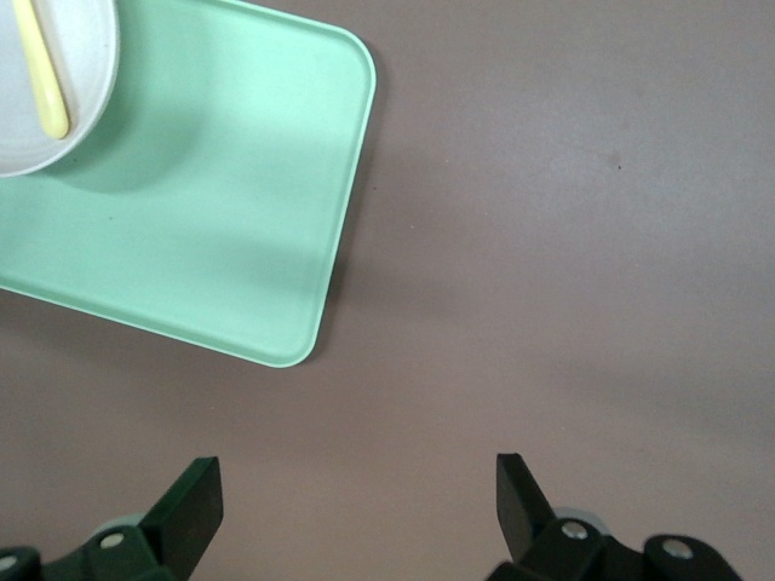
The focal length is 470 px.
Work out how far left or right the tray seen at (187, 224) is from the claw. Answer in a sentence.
In the left-right direction, the tray seen at (187, 224) is displaced from the claw by 15.1 cm to the left.

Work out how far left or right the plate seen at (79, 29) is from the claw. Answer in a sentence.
In the left-right direction, the plate seen at (79, 29) is displaced from the claw by 21.1 cm to the left.

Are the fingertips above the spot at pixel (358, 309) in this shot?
No.

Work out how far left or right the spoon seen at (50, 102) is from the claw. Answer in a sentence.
In the left-right direction, the spoon seen at (50, 102) is displaced from the claw by 24.2 cm to the left.

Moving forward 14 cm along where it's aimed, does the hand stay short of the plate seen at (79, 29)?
Yes.

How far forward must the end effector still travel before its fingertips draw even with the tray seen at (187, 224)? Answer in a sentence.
The remaining forward travel before the fingers are even with the tray seen at (187, 224) is 22.5 cm.

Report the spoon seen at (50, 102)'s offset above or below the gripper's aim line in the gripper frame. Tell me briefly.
It's 18.0 cm up in the gripper's frame.

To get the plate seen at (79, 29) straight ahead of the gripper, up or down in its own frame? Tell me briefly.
Go up.

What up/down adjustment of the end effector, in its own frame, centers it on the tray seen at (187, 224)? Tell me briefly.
It's 8.9 cm up in the gripper's frame.

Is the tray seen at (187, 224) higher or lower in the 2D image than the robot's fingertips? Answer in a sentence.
The tray seen at (187, 224) is higher in the 2D image.

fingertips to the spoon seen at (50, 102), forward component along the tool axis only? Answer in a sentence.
Depth-wise, along the approach, the spoon seen at (50, 102) lies in front of the fingers by 20.8 cm.

